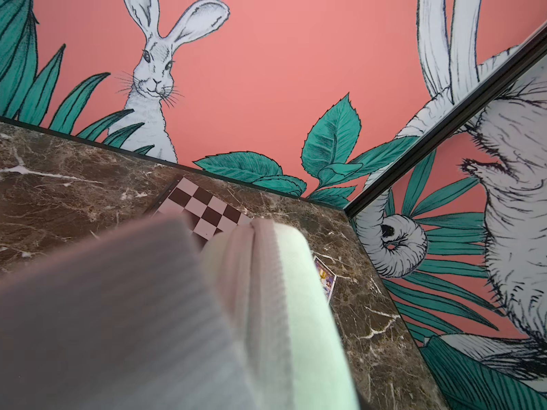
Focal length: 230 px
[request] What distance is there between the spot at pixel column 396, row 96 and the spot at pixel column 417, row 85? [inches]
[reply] 1.9 inches
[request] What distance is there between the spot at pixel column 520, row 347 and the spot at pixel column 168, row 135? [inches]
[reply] 30.7 inches
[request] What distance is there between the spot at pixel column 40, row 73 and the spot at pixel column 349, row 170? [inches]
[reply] 27.7 inches
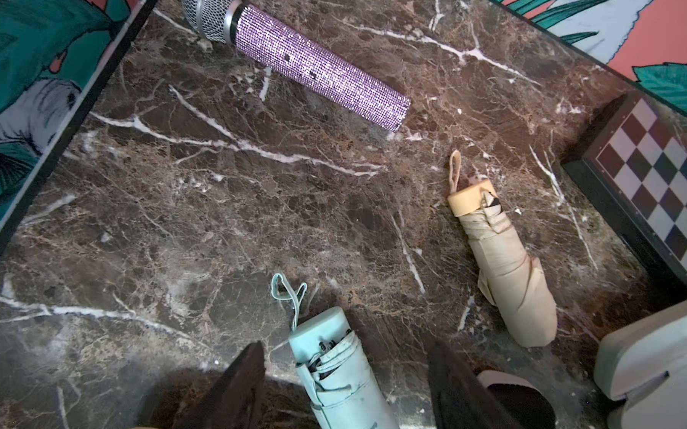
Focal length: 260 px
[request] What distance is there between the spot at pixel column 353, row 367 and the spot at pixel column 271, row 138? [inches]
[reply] 8.5 inches
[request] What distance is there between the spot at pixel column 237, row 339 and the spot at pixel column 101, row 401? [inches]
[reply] 4.3 inches
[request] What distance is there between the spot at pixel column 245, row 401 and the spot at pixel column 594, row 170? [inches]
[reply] 16.6 inches
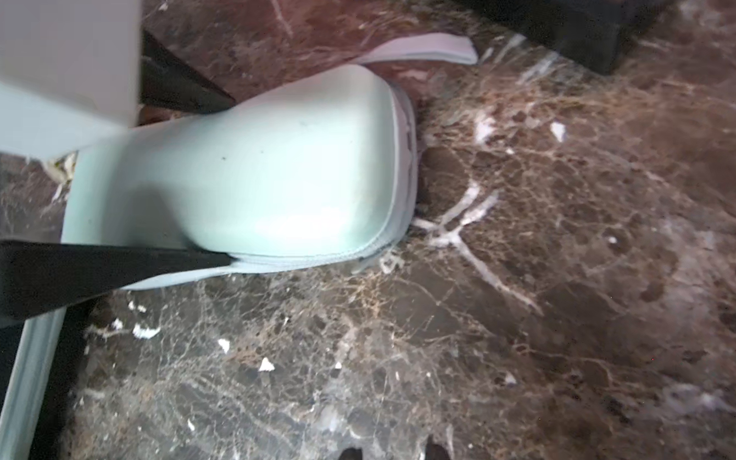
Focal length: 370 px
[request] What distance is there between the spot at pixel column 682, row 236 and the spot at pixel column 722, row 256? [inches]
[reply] 0.5 inches
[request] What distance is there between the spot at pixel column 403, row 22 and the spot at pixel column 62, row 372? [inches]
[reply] 10.7 inches
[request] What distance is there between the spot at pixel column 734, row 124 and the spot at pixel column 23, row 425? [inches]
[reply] 13.7 inches
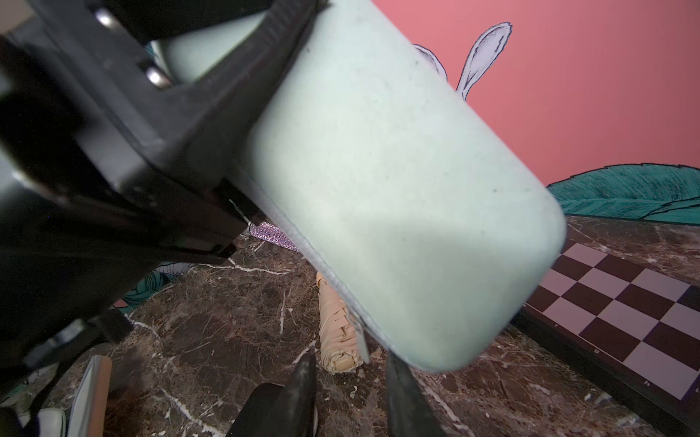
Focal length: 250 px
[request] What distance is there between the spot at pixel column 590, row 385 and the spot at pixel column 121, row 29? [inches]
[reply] 15.2 inches
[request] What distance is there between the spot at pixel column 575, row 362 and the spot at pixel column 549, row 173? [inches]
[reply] 12.1 inches
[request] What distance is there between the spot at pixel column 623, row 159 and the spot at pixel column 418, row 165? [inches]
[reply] 19.2 inches
